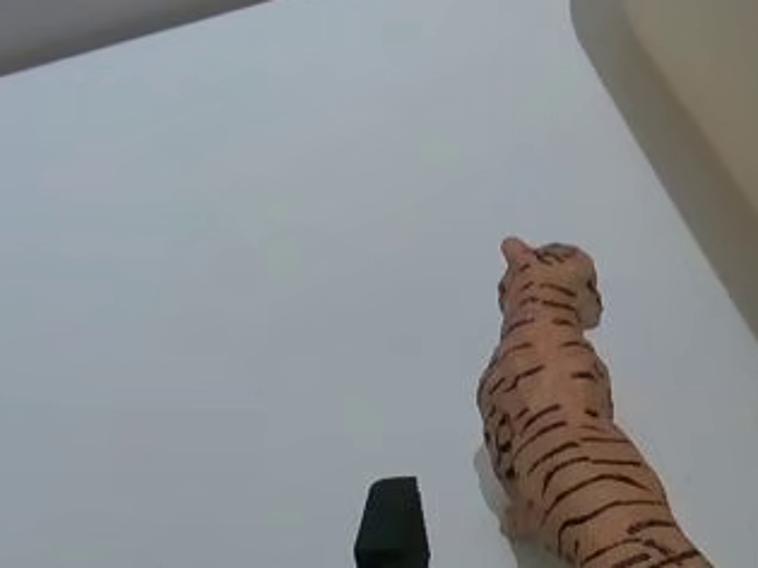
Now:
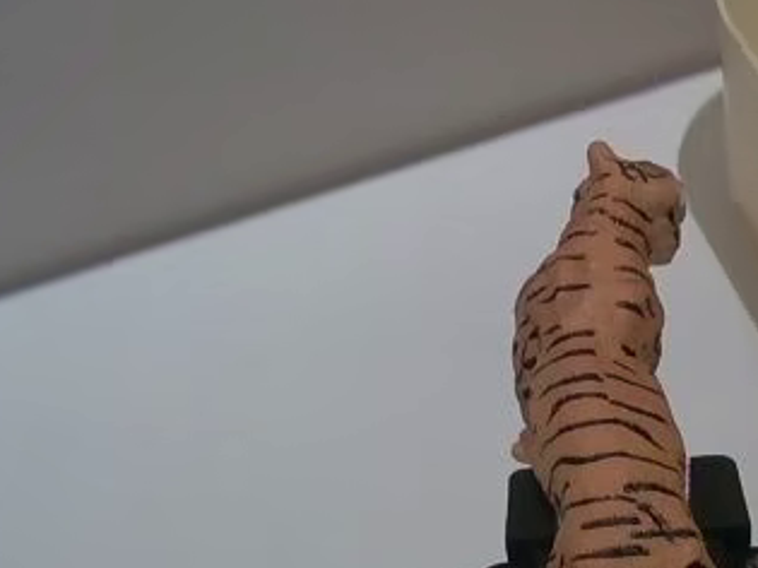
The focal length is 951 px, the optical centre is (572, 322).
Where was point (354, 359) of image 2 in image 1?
[190, 200]
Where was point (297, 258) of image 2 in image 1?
[126, 92]
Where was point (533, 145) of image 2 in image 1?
out of view
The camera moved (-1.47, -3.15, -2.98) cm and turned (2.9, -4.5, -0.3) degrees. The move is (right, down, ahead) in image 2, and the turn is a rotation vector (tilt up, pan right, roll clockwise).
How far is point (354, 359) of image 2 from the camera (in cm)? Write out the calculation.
Same point in image 1: (190, 200)
Lens distortion: small
With the camera's turn undone = (190, 200) rotated by (-2.9, 4.5, 0.3) degrees = (276, 250)
Disparity in y = 250 − 359 = -109 px
Pixels from centre = 250 − 322 = -72 px
Depth = (focal length × move down − pixels from centre × move ahead) / disparity = (951 × (-3.15) − (-72) × (-2.98)) / (-109) = (-2995.65 − 214.56) / (-109) = -3210.21 / (-109) = 29.5 cm
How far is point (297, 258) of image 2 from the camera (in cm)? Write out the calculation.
Same point in image 1: (126, 92)
Lens distortion: small
With the camera's turn undone = (126, 92) rotated by (-2.9, 4.5, 0.3) degrees = (219, 147)
Disparity in y = 147 − 258 = -111 px
Pixels from centre = 147 − 322 = -175 px
Depth = (focal length × move down − pixels from centre × move ahead) / disparity = (951 × (-3.15) − (-175) × (-2.98)) / (-111) = (-2995.65 − 521.5) / (-111) = -3517.15 / (-111) = 31.7 cm
